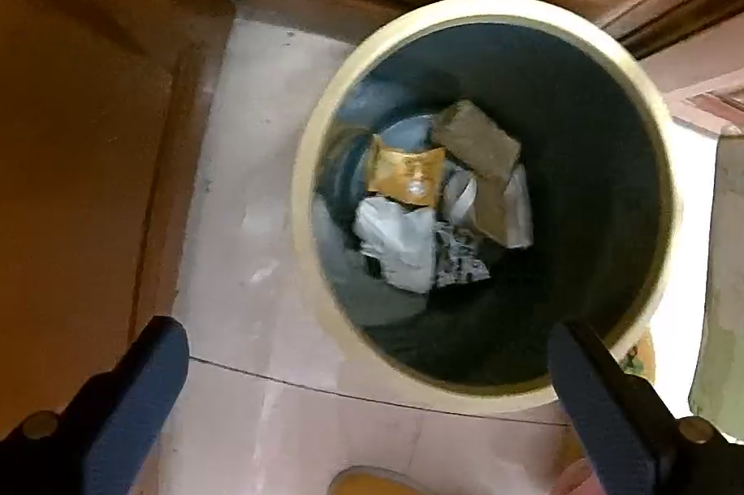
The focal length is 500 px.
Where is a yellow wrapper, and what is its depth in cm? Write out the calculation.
Pixel: (406, 169)
Opposite edges: (364, 164), (443, 180)
Span in pixels = √((443 − 364)² + (180 − 164)²) = 81 px
Real span ≈ 7.6 cm
Distance from the camera = focal length × real span ÷ span in pixels = 500 × 7.6 ÷ 81 = 46.9 cm
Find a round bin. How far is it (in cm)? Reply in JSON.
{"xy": [650, 120], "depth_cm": 27.0}
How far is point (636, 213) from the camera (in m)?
0.31
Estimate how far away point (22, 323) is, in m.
0.20
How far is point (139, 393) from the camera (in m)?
0.08
